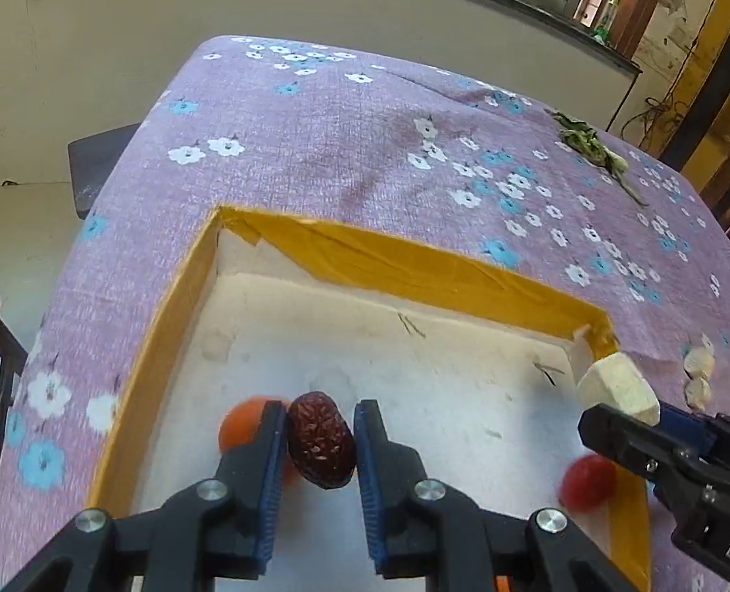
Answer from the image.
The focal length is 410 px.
Q: Compute the depth of the yellow-walled tray at (423, 263) in camera coordinates. Answer in a sentence.
A: It's 19.9 centimeters away.
Q: Work out how much farther the point at (322, 221) lies from the camera than the dark red date at (321, 448) does. Tell me briefly.
A: 7.9 centimeters, approximately.
Q: What distance separates the dark red date at (321, 448) from the red tomato at (587, 481)? Tell me briefly.
A: Just about 14.4 centimeters.
Q: Which is the closer of the two, the red tomato at (587, 481) or the point at (183, 512)? Answer in a sentence.
A: The point at (183, 512) sits closer.
Q: Please report the distance between the lens and the point at (631, 180). Tell me briefly.
A: Looks like 47.4 centimeters.
Q: Judging from the image, how far is the point at (475, 516) from the point at (322, 221)? Tell me briefly.
A: Around 14.4 centimeters, point to point.
Q: Which is nearer in depth, the point at (400, 297) or the point at (222, 5)? Answer in a sentence.
A: That would be the point at (400, 297).
Q: distance from the point at (400, 297) to the yellow-walled tray at (423, 263)? Tell me briefly.
A: Roughly 2.4 centimeters in a straight line.
